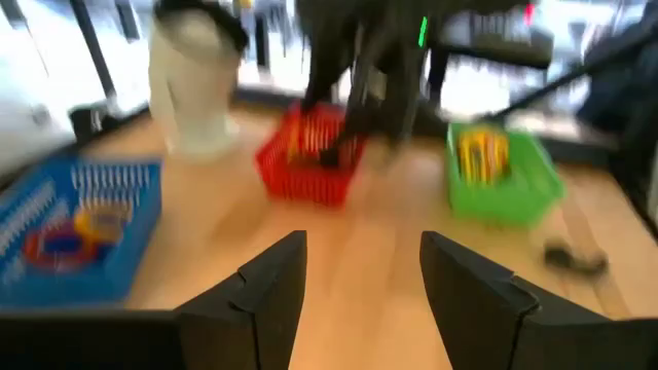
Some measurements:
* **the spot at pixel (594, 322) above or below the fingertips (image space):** Below
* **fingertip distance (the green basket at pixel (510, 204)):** 12.1 in
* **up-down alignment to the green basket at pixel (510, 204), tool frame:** Down: 3.2 in
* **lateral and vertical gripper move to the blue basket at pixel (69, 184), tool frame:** Left: 11.1 in / down: 2.2 in
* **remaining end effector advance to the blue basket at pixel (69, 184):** 8.8 in
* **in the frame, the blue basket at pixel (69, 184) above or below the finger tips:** Above
